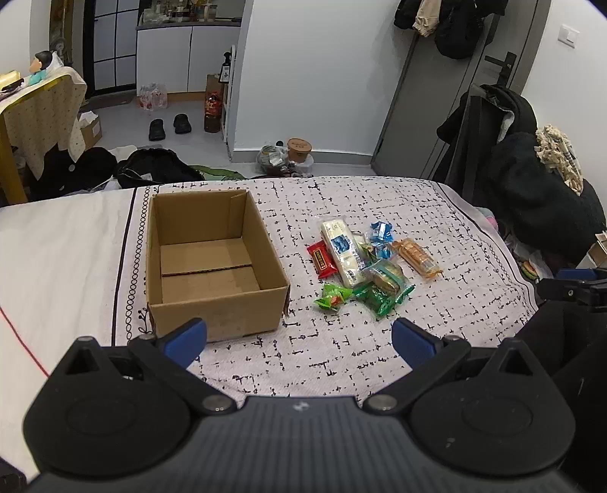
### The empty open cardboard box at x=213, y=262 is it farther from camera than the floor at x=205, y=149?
no

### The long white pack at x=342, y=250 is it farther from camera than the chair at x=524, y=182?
no

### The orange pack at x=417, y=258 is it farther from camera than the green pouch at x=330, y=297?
yes

